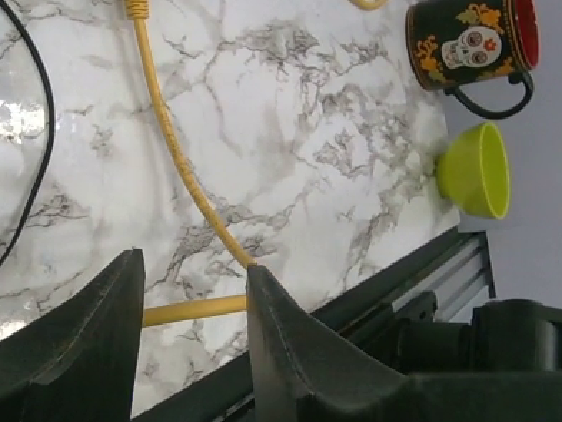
Depth reading at the point at 322,128? Give it in centimeters. Just the number. 46
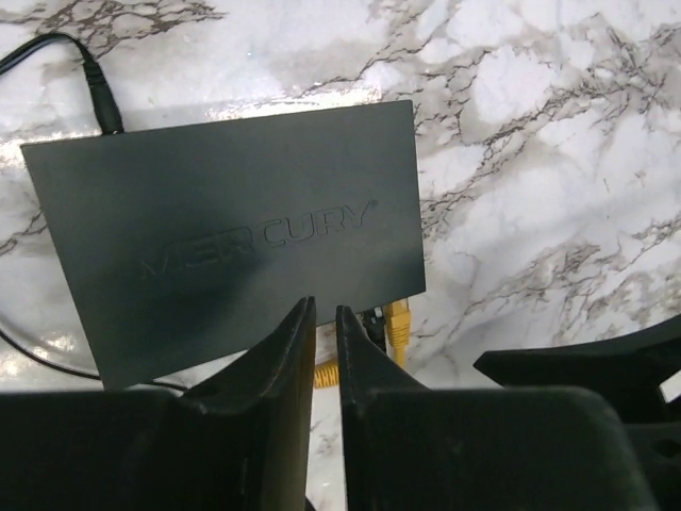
Depth reading at the point at 496,295? Give it in centimeters. Just the number. 28
